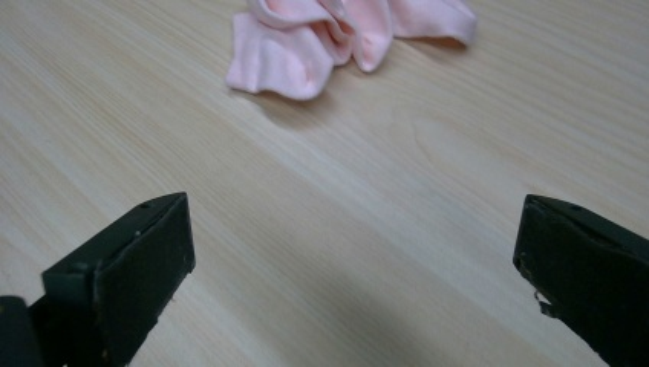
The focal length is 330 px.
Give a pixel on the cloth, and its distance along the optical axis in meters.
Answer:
[345, 40], 0.205 meters

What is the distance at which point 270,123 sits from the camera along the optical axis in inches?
7.72

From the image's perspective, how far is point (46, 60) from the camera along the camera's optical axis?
22.5 centimetres

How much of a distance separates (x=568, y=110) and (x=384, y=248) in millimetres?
139

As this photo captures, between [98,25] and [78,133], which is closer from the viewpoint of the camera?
[78,133]

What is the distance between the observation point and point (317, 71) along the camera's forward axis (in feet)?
0.643

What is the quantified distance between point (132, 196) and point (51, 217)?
43mm

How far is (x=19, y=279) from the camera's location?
0.533 ft

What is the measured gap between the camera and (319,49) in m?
0.194

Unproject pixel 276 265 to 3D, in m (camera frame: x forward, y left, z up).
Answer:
(0.161, 0.023, -0.040)

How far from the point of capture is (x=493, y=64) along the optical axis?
0.688ft

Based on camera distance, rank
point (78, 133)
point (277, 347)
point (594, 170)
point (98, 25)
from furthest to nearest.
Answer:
point (98, 25) → point (78, 133) → point (594, 170) → point (277, 347)

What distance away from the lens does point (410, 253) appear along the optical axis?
0.161m

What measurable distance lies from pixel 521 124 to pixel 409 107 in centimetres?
6.4

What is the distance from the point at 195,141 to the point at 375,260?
121 millimetres

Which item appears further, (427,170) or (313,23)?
(313,23)

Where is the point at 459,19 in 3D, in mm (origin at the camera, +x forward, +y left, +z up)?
(204, -84, 101)

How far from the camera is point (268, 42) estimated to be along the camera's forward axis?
0.657ft
